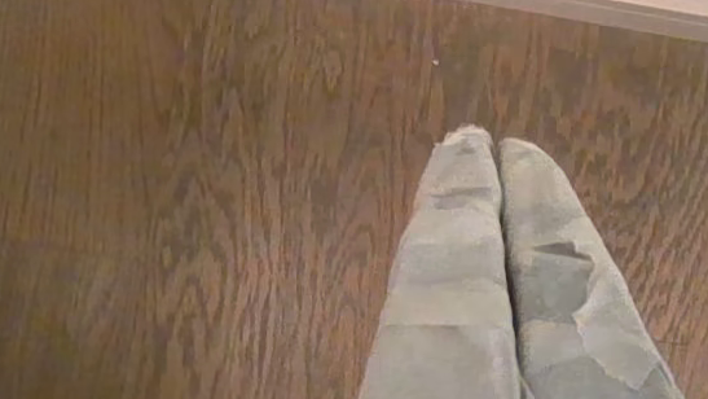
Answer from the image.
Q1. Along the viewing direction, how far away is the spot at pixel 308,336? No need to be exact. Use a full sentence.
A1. The spot at pixel 308,336 is at a depth of 24 inches.

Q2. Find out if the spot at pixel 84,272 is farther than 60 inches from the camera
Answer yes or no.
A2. no

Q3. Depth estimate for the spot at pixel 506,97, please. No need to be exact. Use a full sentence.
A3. The camera depth at the spot at pixel 506,97 is 24 inches.

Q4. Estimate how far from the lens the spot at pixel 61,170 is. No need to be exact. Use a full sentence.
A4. Along the camera's viewing axis, the spot at pixel 61,170 is 25 inches out.

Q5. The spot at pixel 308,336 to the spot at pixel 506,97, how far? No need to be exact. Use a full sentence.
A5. In the real scene, the spot at pixel 308,336 and the spot at pixel 506,97 are separated by 9 inches, point to point.

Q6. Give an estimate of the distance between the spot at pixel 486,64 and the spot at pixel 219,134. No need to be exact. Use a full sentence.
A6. The spot at pixel 486,64 and the spot at pixel 219,134 sit about 8 inches from each other.

